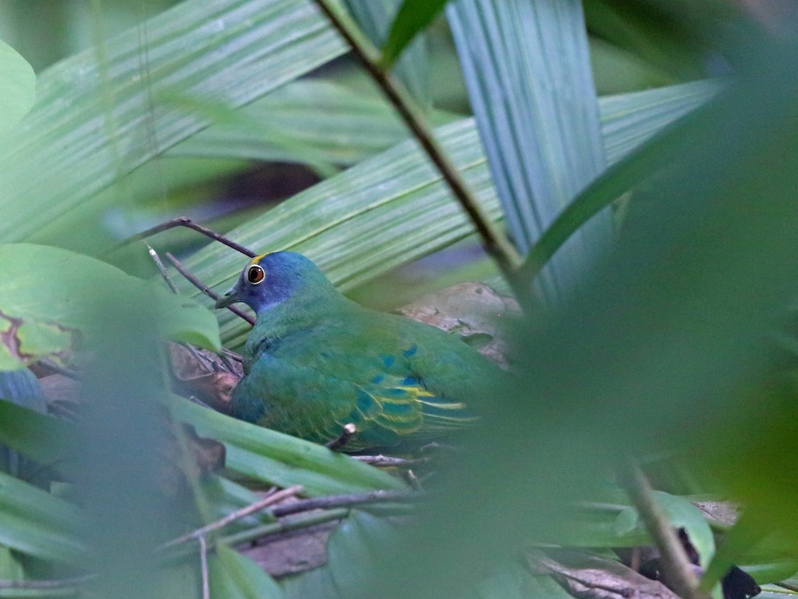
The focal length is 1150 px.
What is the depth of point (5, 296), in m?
0.487
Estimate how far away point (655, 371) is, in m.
0.267
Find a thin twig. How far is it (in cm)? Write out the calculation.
Location: (181, 225)
Edges: (111, 247), (256, 255)
Size in pixels = √((256 − 111)² + (255 − 247)²) = 145 px
Actual size ≈ 8.5 cm
Distance from the camera = focal length × actual size / size in pixels = 1150 × 8.5 / 145 = 67.4 cm
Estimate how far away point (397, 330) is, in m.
0.654
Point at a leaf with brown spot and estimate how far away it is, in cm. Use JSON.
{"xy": [30, 302], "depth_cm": 48.0}
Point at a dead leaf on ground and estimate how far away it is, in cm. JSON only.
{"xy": [612, 587], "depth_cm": 50.2}
